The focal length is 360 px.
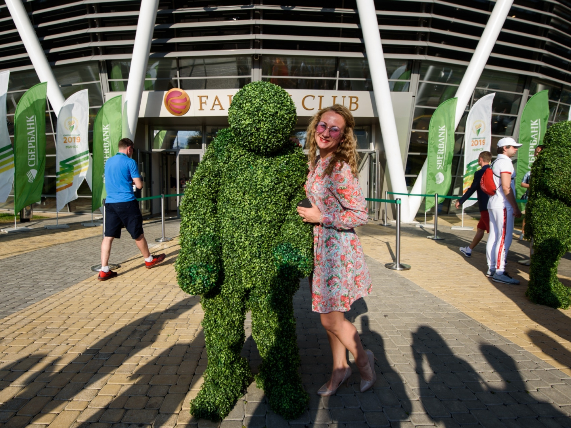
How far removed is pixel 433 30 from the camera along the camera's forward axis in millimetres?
11915

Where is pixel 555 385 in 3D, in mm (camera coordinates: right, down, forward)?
(1968, 1249, 2655)

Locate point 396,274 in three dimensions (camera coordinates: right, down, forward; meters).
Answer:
(1.77, 0.97, 5.83)

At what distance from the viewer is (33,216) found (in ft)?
43.9

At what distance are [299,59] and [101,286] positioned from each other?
10.1 metres

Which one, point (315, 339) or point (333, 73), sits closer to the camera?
point (315, 339)

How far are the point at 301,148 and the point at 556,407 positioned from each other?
241 centimetres

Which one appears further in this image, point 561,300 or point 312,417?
point 561,300

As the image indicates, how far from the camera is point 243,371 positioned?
2480 millimetres

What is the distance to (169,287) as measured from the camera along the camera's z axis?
16.5ft

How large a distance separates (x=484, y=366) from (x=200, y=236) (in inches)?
97.5

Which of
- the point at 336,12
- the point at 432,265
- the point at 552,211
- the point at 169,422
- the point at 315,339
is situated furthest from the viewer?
the point at 336,12

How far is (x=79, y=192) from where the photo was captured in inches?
552

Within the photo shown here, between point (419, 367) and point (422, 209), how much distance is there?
11.0 m

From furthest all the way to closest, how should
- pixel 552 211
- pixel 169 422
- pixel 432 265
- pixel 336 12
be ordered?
pixel 336 12 → pixel 432 265 → pixel 552 211 → pixel 169 422

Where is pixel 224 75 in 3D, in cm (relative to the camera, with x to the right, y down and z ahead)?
(-214, -483, 1267)

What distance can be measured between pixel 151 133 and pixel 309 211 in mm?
13105

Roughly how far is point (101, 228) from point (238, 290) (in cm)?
1017

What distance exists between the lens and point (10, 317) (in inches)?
154

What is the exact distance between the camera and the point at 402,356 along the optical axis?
310cm

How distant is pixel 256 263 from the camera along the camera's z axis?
90.9 inches

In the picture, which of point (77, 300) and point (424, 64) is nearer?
point (77, 300)

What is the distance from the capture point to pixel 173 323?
3.80m
